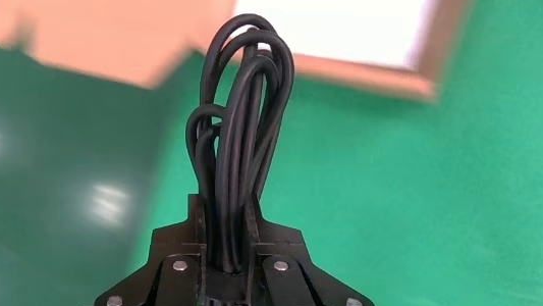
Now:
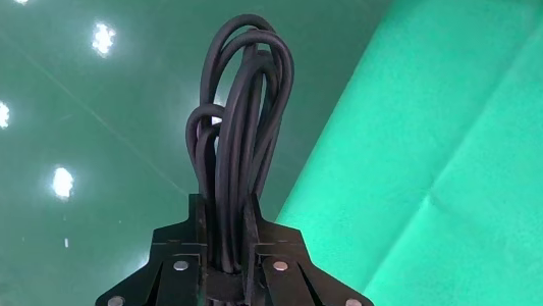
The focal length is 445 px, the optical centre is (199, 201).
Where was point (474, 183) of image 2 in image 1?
hidden
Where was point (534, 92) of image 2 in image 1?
[305, 170]
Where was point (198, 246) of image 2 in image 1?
on the gripper
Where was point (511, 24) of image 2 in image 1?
hidden
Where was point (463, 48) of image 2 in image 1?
hidden
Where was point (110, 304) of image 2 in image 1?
on the gripper
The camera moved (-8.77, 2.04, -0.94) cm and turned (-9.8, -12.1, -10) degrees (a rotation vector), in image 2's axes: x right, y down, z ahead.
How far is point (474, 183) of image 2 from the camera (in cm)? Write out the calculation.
Same point in image 1: hidden, so can't triangulate
Depth ≈ 36.2 cm
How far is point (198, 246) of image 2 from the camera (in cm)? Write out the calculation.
Same point in image 1: it moves with the camera, so can't triangulate
Depth ≈ 13.5 cm
